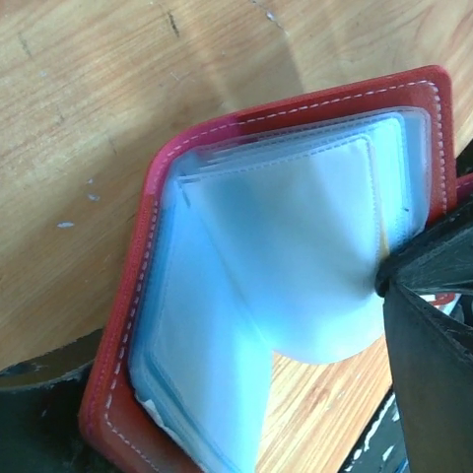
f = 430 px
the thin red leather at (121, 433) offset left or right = left: 3.1 cm
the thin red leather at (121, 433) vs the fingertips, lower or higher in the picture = lower
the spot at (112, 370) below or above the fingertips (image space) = below
